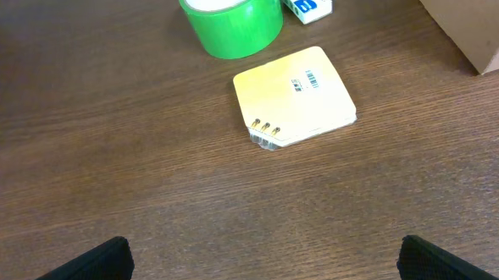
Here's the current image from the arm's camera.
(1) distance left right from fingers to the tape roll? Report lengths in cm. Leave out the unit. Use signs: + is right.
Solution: -2.6
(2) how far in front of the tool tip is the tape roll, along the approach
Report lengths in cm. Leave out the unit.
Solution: 18.5
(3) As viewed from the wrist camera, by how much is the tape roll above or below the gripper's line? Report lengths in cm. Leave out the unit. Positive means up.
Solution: +6.7
